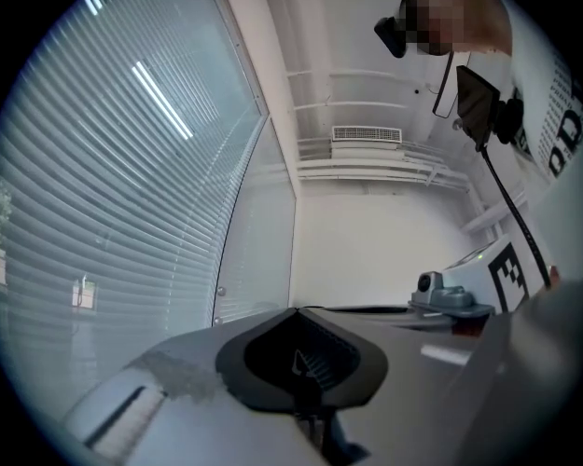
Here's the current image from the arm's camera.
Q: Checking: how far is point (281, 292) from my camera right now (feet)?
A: about 4.1 feet
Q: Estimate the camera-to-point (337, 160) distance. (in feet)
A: about 6.0 feet
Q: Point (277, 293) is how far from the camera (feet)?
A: about 3.8 feet
